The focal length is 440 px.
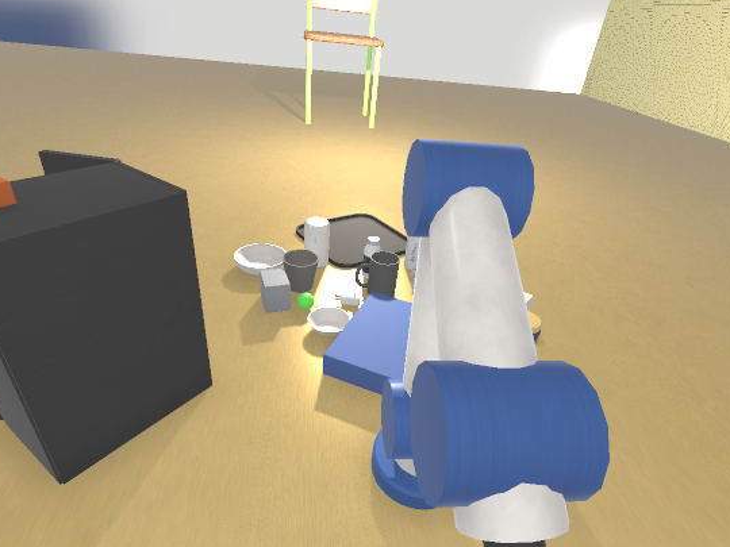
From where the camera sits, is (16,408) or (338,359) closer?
(16,408)

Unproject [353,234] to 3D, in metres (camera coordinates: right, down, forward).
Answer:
(-0.036, -0.121, 1.362)

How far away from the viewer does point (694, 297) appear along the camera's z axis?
121.4 centimetres

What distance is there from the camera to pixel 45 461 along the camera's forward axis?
58.7 cm

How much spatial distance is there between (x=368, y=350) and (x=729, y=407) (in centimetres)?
72.0

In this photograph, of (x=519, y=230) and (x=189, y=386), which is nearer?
(x=519, y=230)

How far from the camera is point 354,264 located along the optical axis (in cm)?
118.3

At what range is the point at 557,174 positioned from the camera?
7.109 ft

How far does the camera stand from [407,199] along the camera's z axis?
0.521m

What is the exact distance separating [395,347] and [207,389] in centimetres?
34.9

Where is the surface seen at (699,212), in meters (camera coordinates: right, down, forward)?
(1.427, -0.258, 1.864)

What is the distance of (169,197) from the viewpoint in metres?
0.578

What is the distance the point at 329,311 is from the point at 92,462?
50.3 centimetres

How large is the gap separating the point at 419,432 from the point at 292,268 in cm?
70.6

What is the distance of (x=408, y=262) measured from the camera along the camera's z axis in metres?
1.191

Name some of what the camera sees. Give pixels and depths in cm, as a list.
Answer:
- can [318, 238]: 111.9 cm
- cup [300, 273]: 102.0 cm
- bowl [260, 257]: 117.2 cm
- tray [354, 238]: 133.8 cm

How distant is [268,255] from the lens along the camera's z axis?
46.26 inches

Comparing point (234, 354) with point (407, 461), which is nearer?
point (407, 461)
